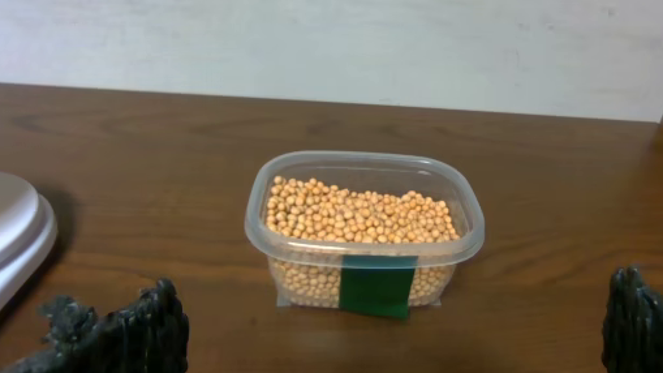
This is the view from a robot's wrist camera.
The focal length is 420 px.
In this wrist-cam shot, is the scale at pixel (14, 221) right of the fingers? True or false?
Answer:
False
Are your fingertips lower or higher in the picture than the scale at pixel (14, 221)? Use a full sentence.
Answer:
The fingertips are lower in the picture.
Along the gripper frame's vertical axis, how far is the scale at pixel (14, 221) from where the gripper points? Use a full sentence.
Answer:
The TCP, moving up or down in gripper coordinates to center on the scale at pixel (14, 221), needs to go 8.0 centimeters down.
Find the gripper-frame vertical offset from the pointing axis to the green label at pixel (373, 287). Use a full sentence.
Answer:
In the gripper's own frame, the vertical correction needed to align with the green label at pixel (373, 287) is 11.2 centimeters down.
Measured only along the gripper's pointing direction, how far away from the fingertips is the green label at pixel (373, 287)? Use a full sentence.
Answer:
Depth-wise, along the approach, the green label at pixel (373, 287) lies in front of the fingers by 14.8 centimeters.
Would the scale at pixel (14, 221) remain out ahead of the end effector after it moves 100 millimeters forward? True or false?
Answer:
True
